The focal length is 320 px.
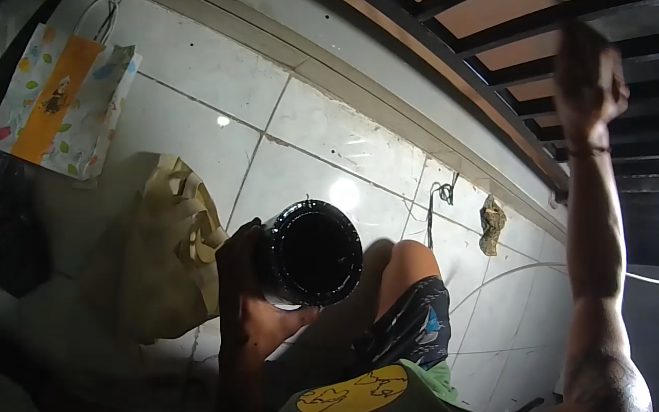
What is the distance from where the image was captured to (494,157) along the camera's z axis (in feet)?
2.29

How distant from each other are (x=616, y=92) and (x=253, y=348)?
40.8 cm

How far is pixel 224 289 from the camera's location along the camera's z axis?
0.961ft

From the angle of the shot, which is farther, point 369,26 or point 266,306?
point 369,26

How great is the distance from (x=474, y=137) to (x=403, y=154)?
17.7 centimetres

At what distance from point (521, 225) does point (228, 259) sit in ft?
3.56

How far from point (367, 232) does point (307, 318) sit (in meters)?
0.42

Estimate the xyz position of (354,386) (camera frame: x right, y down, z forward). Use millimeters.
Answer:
(26, 238, 368)

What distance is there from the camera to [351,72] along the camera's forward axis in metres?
0.53

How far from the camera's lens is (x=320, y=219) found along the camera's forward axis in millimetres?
300

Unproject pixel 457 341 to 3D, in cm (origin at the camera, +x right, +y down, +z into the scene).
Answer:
(40.5, 45.2, 90.7)

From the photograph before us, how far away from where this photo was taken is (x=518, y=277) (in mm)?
1026

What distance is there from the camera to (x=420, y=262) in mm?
624

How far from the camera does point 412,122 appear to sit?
648 millimetres

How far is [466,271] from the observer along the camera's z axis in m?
0.89

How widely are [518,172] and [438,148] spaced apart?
0.27m

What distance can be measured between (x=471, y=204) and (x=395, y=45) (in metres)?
0.53

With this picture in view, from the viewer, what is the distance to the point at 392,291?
2.001 ft

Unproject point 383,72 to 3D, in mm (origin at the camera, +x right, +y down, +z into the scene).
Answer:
(95, -242, 536)
